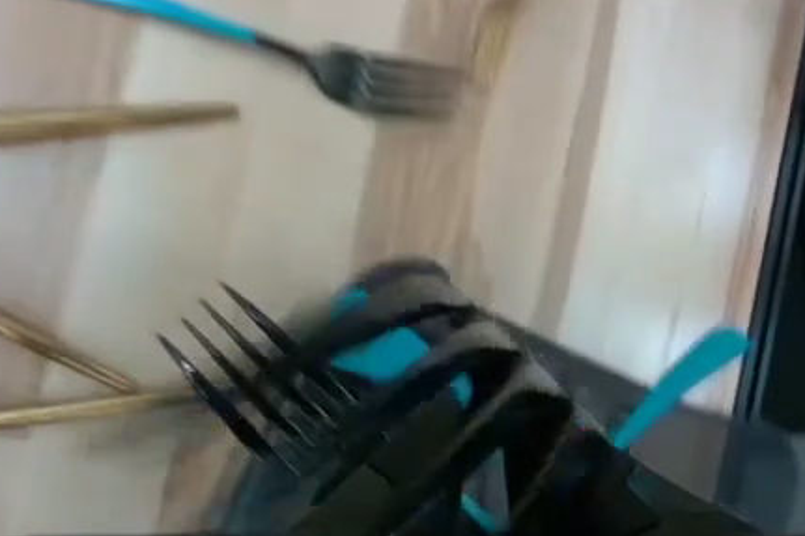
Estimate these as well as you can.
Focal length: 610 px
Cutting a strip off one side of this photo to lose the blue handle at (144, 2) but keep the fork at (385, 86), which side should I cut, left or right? left
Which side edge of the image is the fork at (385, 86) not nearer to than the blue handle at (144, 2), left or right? left
